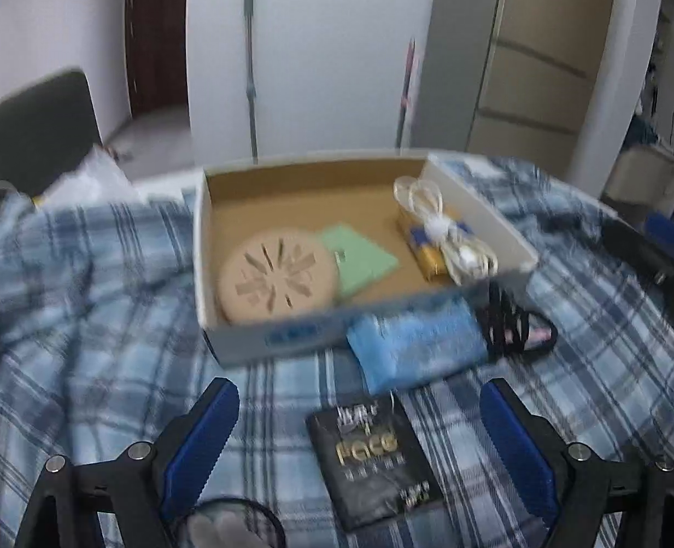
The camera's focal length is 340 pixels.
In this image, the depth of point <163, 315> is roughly 0.21 m.
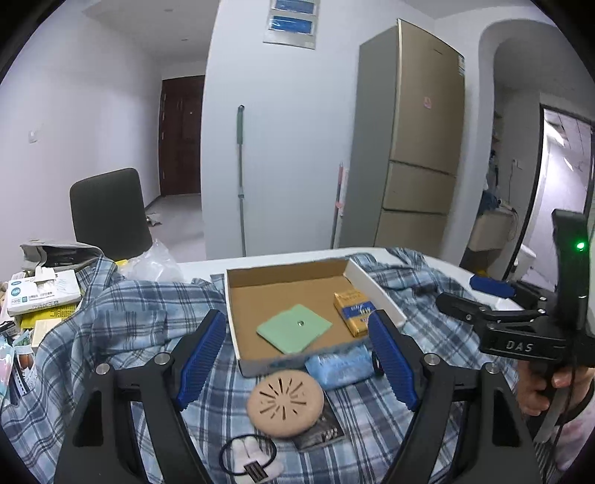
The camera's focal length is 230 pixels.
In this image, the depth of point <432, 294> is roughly 0.40 m.
